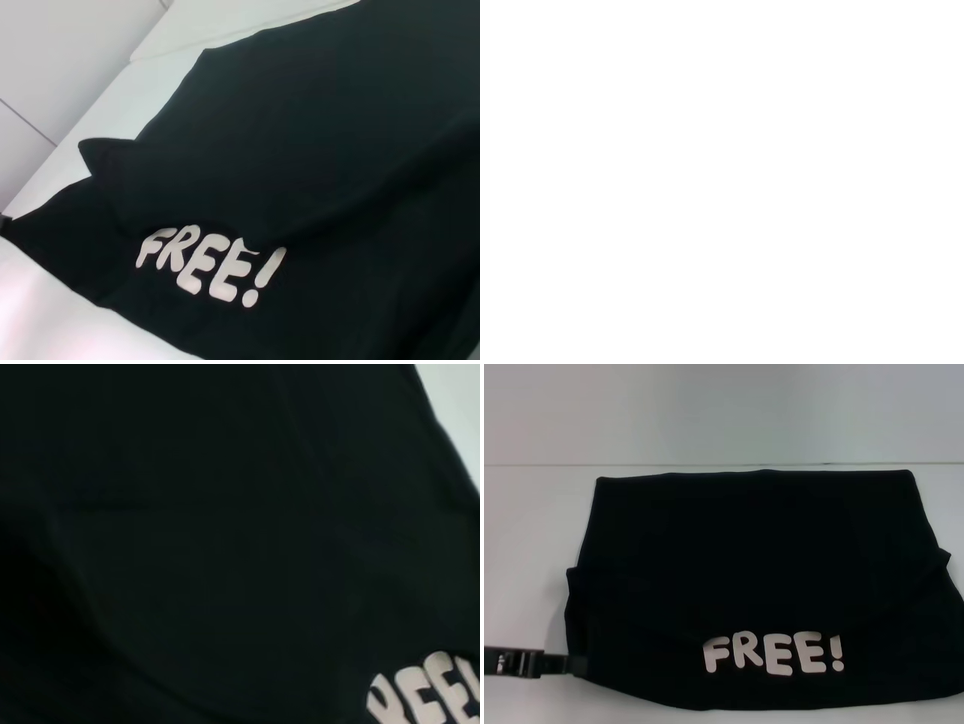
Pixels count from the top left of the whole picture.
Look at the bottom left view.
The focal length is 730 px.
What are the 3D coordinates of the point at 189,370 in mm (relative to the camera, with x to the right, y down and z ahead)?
(-26, -89, 384)

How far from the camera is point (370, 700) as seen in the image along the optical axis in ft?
1.170

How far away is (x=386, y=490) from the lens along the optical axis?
46.8cm

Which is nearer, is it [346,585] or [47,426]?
[47,426]

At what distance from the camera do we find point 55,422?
30.6 cm

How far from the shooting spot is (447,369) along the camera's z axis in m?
0.748

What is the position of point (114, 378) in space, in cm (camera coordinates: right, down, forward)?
(-5.7, -7.5, 34.2)

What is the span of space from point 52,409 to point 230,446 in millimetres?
100

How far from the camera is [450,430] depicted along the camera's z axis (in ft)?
2.169

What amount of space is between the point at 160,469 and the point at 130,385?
1.71 inches

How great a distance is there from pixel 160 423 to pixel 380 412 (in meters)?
0.218

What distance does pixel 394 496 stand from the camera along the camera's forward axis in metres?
0.473

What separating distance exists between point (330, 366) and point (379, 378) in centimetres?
6.4

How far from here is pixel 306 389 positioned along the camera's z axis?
460 millimetres

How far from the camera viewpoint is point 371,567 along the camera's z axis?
16.08 inches

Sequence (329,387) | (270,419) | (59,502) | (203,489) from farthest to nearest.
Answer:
1. (329,387)
2. (270,419)
3. (203,489)
4. (59,502)

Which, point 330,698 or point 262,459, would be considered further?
point 262,459
